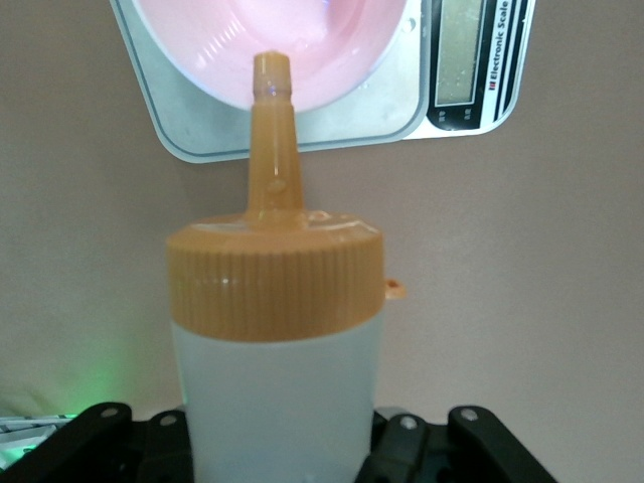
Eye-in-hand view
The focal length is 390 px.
- distance camera to the surface at <301, 127> (mm): 207
- frosted sauce bottle position in the image: <277, 393>
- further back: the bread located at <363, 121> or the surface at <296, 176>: not visible
